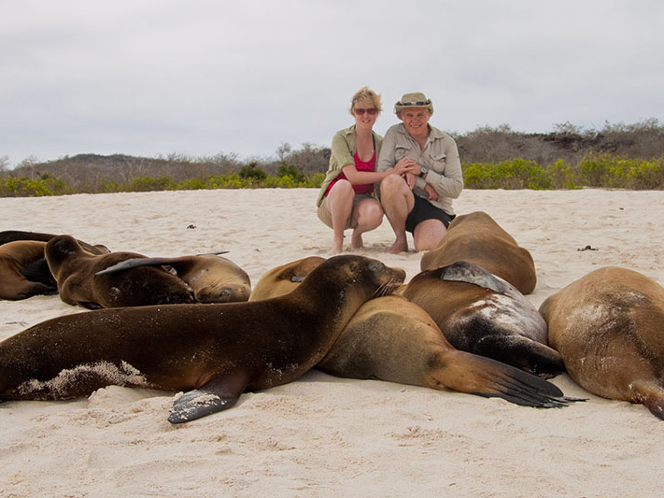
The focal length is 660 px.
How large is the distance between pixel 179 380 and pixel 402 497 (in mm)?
1606

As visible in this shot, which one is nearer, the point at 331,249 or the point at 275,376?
the point at 275,376

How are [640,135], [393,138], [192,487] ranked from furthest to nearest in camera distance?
[640,135] > [393,138] > [192,487]

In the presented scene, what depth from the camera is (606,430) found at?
2.78 metres

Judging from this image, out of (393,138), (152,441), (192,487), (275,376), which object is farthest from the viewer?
(393,138)

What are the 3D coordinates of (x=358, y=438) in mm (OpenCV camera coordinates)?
(108, 785, 2739)

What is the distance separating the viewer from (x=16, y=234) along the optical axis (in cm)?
714

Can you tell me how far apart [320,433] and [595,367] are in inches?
58.9

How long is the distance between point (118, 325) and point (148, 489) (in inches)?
55.1

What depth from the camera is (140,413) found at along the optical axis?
10.1ft

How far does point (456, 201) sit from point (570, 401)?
421 inches

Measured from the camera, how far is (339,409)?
10.3ft

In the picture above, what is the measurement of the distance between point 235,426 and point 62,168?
3515 cm

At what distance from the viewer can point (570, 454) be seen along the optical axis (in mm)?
2504

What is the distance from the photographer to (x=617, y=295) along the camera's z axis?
357cm

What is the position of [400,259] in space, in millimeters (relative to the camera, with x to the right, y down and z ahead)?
(789, 119, 7653)

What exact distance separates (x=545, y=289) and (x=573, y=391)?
2.58 m

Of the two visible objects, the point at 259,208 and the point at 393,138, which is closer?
the point at 393,138

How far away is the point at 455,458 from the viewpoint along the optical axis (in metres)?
2.48

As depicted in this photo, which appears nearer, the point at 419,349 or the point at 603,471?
the point at 603,471

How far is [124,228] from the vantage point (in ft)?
35.5

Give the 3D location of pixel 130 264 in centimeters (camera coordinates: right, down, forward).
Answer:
(-154, 12, 508)

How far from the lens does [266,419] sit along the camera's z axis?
294 cm
